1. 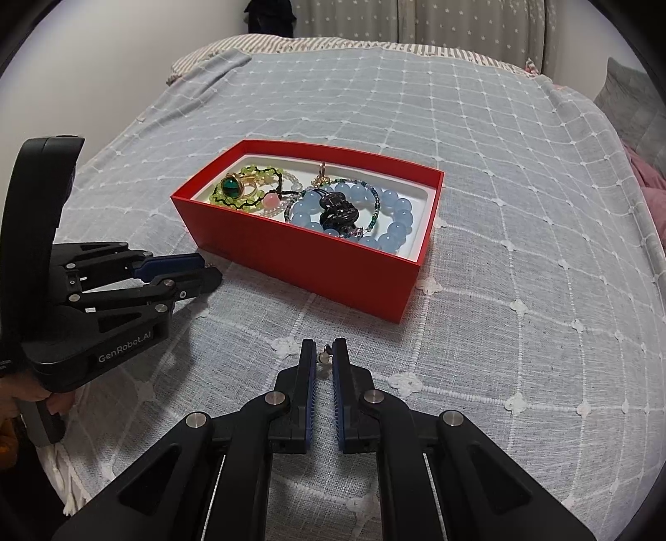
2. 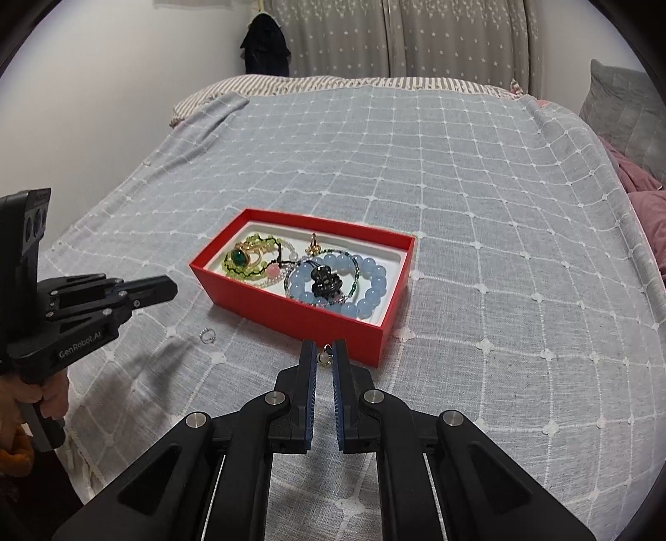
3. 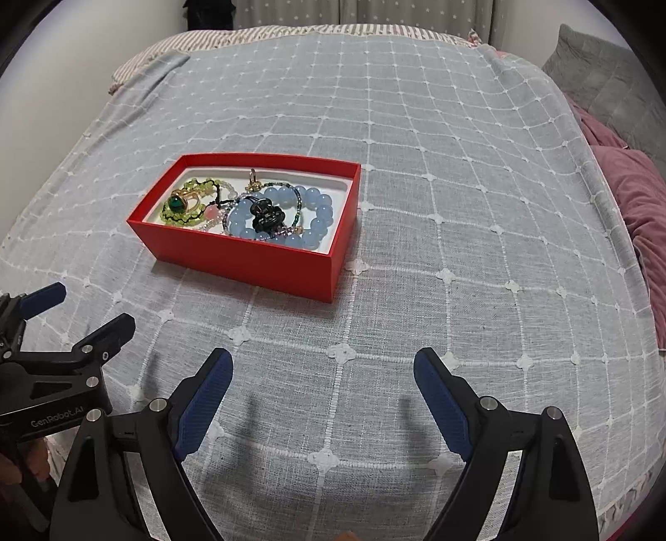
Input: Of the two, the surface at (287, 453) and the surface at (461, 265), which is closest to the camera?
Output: surface at (287, 453)
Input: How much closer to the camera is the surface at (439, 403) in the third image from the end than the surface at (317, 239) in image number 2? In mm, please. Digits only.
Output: 123
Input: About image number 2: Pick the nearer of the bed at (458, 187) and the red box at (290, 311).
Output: red box
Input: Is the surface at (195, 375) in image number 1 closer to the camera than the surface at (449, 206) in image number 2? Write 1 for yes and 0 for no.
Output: 1
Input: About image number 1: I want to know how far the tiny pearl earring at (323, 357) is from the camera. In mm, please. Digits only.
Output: 136
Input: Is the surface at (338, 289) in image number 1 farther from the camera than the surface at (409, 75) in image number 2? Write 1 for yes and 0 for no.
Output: 0
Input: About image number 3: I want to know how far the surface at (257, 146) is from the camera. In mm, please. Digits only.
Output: 314
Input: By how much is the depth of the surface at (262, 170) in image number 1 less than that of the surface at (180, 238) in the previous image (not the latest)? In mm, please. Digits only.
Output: 147
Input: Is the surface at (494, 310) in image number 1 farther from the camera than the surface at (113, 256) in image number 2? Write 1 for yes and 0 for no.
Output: 0
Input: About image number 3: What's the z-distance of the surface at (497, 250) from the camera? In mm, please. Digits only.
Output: 217
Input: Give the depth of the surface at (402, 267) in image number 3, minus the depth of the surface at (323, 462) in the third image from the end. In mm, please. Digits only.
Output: 101
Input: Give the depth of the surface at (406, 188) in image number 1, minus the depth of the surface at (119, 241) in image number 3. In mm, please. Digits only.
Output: -49
